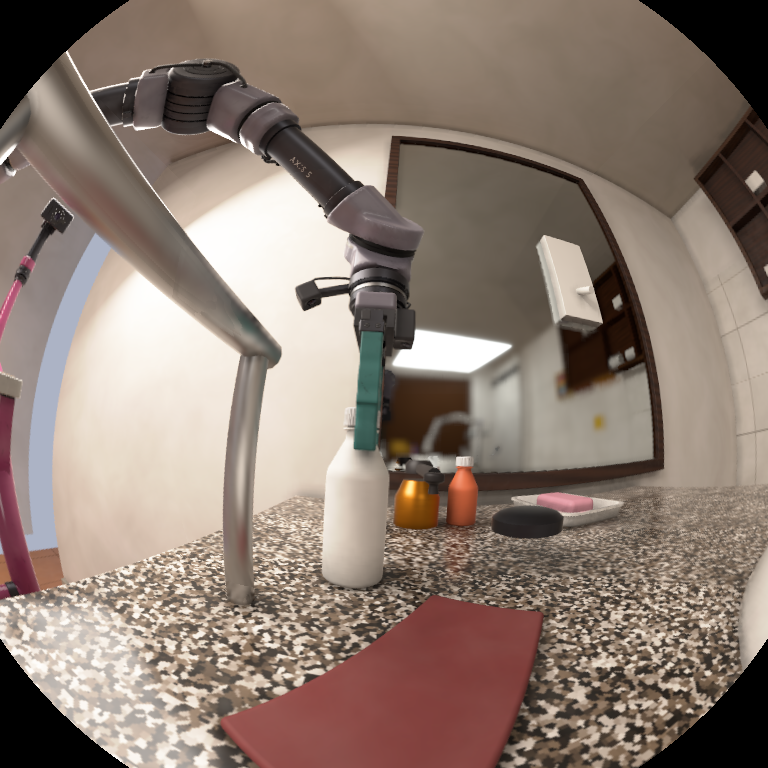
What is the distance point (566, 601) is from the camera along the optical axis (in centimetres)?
13.6

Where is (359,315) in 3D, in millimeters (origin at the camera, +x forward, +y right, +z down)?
(252, -23, -64)

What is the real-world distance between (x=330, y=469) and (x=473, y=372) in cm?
51.5

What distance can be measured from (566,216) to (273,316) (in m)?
1.174

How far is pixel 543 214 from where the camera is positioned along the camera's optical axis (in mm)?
814

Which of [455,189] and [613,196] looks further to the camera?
[613,196]

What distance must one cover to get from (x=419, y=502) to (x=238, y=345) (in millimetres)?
357

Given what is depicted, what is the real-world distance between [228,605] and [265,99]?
0.526 meters

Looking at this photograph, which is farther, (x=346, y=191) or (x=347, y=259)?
(x=347, y=259)

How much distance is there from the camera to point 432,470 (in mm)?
319

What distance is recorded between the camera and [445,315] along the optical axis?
27.22 inches

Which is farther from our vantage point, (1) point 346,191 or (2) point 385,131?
(2) point 385,131

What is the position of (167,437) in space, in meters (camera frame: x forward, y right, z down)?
(0.622, -0.626, 0.155)

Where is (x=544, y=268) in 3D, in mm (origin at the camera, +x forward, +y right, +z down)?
(743, 520, -374)

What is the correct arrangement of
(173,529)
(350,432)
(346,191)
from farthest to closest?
(173,529) → (346,191) → (350,432)

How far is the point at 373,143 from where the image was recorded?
36.90 inches

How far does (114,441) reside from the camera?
610mm

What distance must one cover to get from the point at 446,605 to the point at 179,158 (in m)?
2.266

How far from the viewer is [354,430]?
0.720 feet

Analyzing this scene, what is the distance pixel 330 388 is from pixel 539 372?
0.542 meters

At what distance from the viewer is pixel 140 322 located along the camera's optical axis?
28.11 inches

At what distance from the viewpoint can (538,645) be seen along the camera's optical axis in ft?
0.310

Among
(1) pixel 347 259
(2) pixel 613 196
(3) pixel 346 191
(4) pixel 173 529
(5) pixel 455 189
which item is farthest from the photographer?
(2) pixel 613 196
